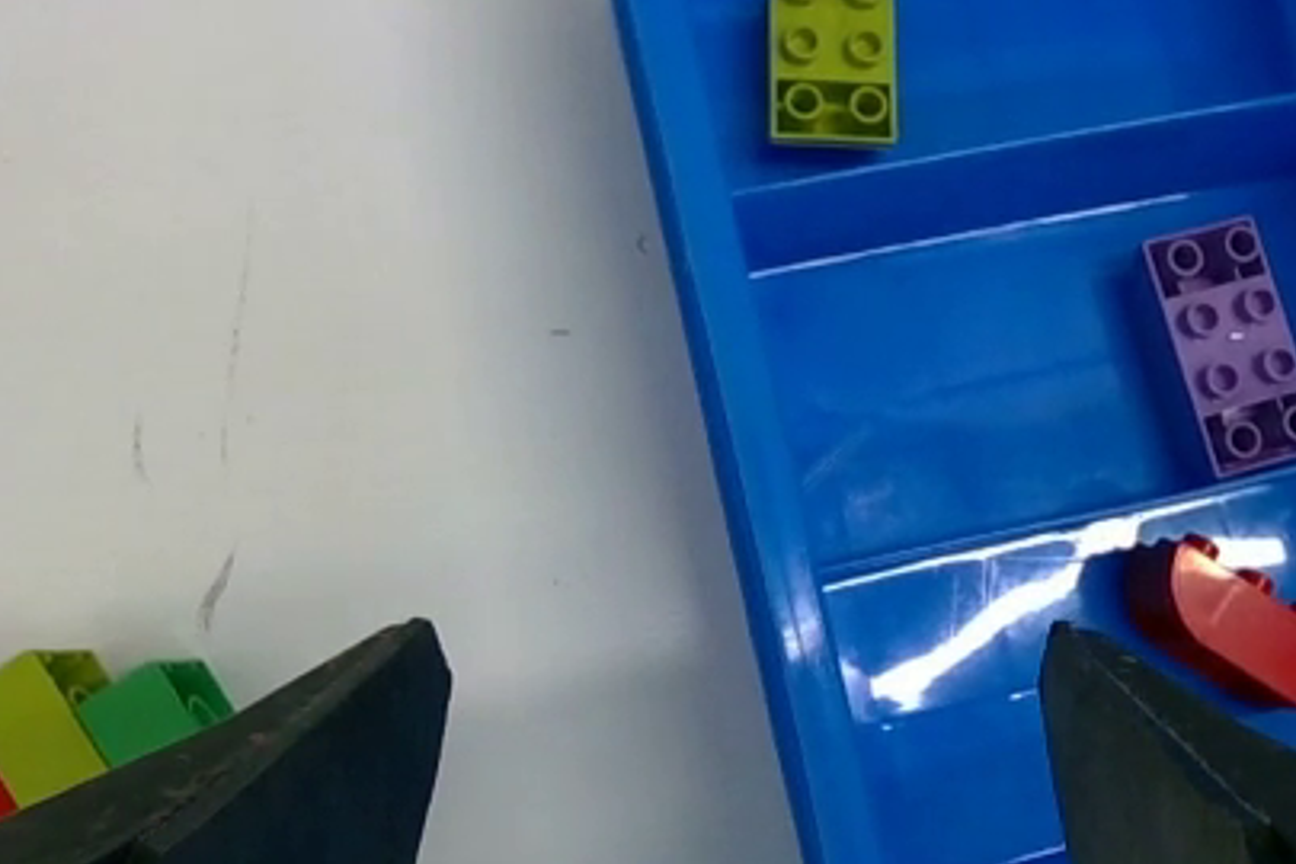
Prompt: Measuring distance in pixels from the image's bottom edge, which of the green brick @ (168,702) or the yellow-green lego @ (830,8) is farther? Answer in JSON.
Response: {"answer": "the yellow-green lego"}

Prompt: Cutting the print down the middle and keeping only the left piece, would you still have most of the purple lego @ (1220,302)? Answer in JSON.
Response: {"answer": "no"}

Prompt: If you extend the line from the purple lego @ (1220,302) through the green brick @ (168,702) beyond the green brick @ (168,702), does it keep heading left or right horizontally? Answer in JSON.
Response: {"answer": "left"}

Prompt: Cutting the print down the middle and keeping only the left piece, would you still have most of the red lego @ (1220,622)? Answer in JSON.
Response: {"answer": "no"}

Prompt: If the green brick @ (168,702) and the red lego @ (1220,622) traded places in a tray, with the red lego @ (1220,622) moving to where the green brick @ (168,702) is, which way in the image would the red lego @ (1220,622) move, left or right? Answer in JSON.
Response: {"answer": "left"}

